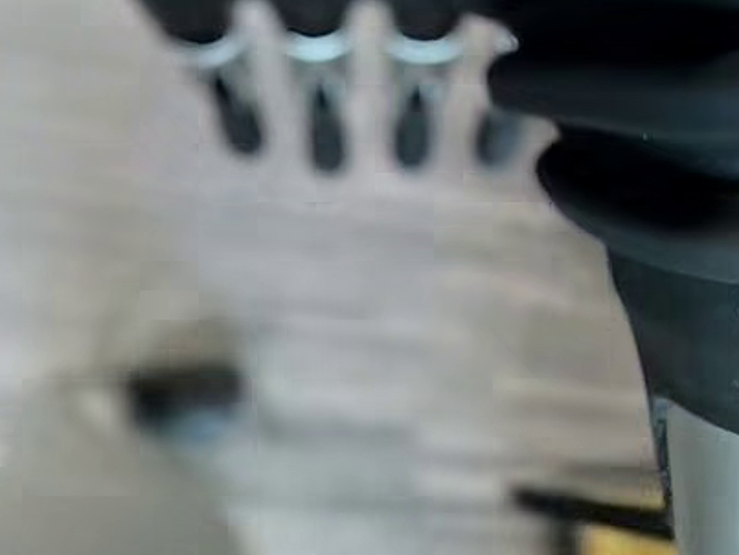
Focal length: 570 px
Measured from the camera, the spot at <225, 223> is 635 millimetres away.
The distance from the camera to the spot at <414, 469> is 632 millimetres.
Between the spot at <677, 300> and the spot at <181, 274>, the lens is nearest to the spot at <677, 300>.
